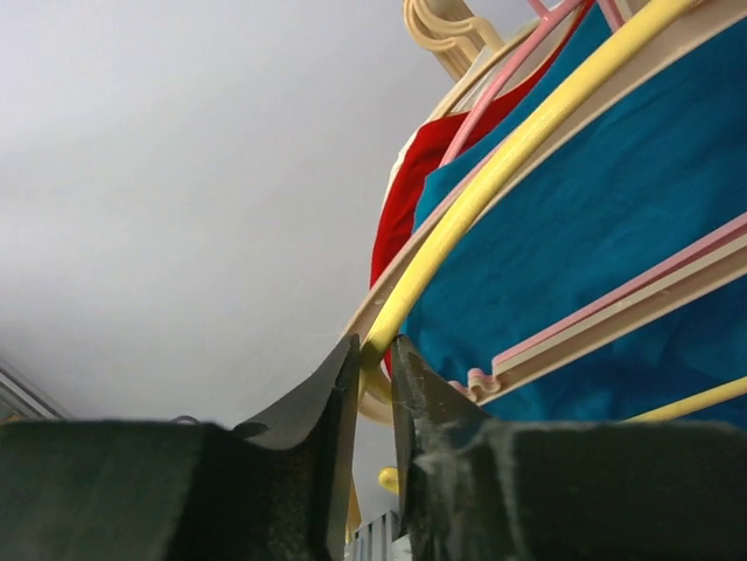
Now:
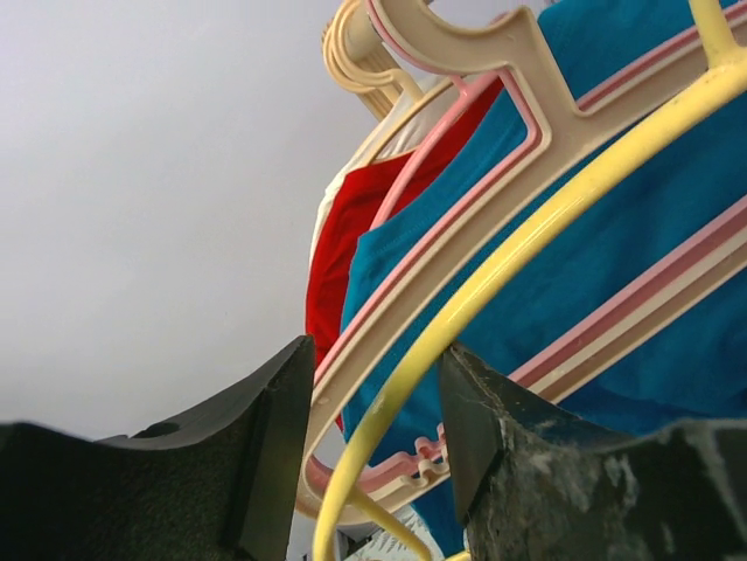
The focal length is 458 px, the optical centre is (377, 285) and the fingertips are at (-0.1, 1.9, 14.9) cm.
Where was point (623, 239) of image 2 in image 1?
[723, 186]
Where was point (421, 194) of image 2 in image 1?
[493, 130]
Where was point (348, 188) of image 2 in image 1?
[420, 140]
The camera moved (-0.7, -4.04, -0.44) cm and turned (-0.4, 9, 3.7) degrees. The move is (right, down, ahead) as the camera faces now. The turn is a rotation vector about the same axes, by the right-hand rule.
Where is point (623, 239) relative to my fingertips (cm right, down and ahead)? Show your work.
In image 1: (723, 186)
Lens distortion: small
Corrected for the turn = (723, 186) rotated by (0.4, -9, -3.7) degrees = (615, 174)
Disparity in y = 174 - 239 = -65 px
Pixels from centre = 174 - 285 = -111 px
Depth = (focal length * move down - pixels from centre * move ahead) / disparity = (458 * (-4.04) - (-111) * (-0.44)) / (-65) = (-1850.32 - 48.84) / (-65) = -1899.16 / (-65) = 29.2 cm
Right of the camera ≈ 15.9 cm
Down from the camera ≈ -3.0 cm
Offset = (right, down, depth) - fingertips = (15.9, -3.0, 29.2) - (-0.1, 1.9, 14.9) = (16.0, -4.9, 14.3) cm
If I closed now, would that point be between the fingertips? no
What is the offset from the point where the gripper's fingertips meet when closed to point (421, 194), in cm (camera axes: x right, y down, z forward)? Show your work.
In image 1: (493, 130)
Lens distortion: small
Corrected for the turn = (493, 130) rotated by (0.4, -9, -3.7) degrees = (409, 126)
Disparity in y = 126 - 194 = -68 px
Pixels from centre = 126 - 285 = -159 px
Depth = (focal length * move down - pixels from centre * move ahead) / disparity = (458 * (-4.04) - (-159) * (-0.44)) / (-68) = (-1850.32 - 69.96) / (-68) = -1920.28 / (-68) = 28.2 cm
Right of the camera = (x - centre x) * depth / focal length = (421 - 377) * 28.2 / 458 = 2.7 cm
Down from the camera = (y - centre y) * depth / focal length = (194 - 285) * 28.2 / 458 = -5.6 cm
Offset = (right, down, depth) - fingertips = (2.7, -5.6, 28.2) - (-0.1, 1.9, 14.9) = (2.8, -7.5, 13.3) cm
If I closed now, would that point be between the fingertips? no
